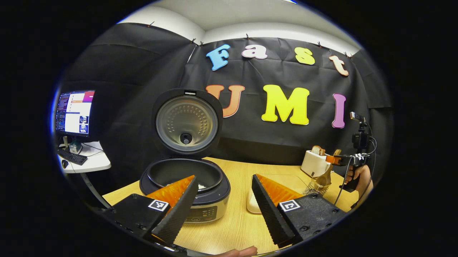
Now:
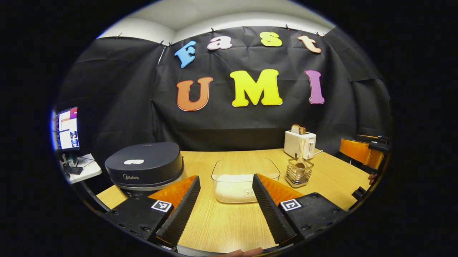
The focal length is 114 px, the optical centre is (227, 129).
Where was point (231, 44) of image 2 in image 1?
[266, 55]
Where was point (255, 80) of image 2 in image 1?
[287, 97]
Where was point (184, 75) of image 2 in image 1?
[215, 78]
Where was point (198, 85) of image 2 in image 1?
[229, 92]
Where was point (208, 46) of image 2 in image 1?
[243, 53]
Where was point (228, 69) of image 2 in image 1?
[262, 81]
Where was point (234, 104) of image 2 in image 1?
[263, 118]
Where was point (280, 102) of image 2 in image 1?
[307, 122]
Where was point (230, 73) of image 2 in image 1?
[264, 85]
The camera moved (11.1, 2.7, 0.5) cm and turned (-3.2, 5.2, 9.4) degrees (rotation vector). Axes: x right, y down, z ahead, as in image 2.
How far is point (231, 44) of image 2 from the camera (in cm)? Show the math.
Same point in image 1: (266, 55)
Lens distortion: too large to triangulate
Estimated depth ≈ 70.2 cm
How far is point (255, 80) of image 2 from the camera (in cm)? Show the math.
Same point in image 1: (287, 97)
Lens distortion: too large to triangulate
Estimated depth ≈ 68.8 cm
